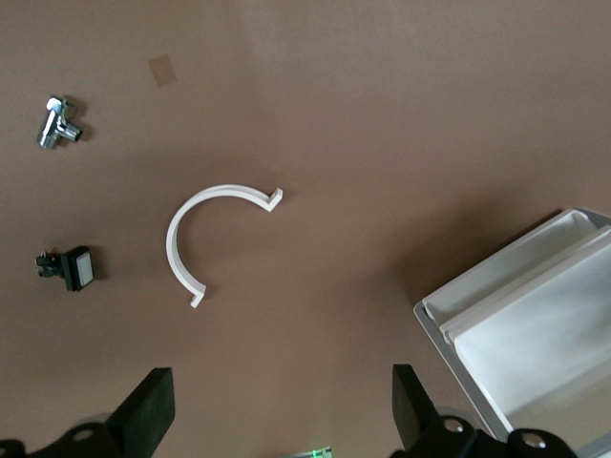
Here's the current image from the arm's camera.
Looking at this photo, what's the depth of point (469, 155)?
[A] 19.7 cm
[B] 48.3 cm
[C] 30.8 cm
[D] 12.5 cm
B
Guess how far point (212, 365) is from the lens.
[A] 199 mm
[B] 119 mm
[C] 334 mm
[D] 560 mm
D
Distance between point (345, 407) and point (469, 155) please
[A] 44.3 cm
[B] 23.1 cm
A
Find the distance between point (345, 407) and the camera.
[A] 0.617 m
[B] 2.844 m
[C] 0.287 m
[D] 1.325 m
A
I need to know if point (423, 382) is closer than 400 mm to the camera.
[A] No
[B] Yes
A
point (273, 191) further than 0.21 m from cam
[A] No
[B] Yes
B
